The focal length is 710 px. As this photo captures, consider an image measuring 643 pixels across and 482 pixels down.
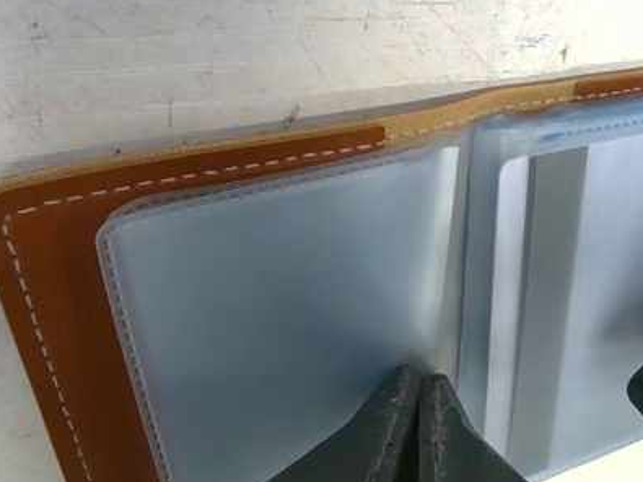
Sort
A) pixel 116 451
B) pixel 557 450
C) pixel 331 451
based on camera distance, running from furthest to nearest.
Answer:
1. pixel 557 450
2. pixel 116 451
3. pixel 331 451

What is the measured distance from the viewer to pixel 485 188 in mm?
126

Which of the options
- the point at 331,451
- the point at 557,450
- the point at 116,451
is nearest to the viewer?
the point at 331,451

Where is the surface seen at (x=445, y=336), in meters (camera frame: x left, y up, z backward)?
(-0.025, -0.019, -0.140)

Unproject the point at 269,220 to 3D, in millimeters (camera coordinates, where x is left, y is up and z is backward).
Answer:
(8, 3, -114)

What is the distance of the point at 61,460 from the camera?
120 millimetres

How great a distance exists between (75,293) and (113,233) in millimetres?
11

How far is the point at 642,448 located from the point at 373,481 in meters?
0.161

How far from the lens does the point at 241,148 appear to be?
0.111 meters

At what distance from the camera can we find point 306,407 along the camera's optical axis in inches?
5.19

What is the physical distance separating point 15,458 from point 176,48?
0.072 m

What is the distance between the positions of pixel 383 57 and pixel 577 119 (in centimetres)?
3.9

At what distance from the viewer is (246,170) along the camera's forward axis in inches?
4.41

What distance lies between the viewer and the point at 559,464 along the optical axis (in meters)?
0.167

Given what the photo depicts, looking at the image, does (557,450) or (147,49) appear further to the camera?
(557,450)

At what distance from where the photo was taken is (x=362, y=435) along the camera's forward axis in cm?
10.2

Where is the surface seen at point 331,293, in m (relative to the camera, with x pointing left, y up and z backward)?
(-0.002, -0.009, -0.124)

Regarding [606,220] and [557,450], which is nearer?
[606,220]

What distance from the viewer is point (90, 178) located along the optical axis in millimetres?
105

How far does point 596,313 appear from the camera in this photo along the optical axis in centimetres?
14.8

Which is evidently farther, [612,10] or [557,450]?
[557,450]

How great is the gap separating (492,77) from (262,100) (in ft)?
0.139

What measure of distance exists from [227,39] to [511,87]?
2.07 inches
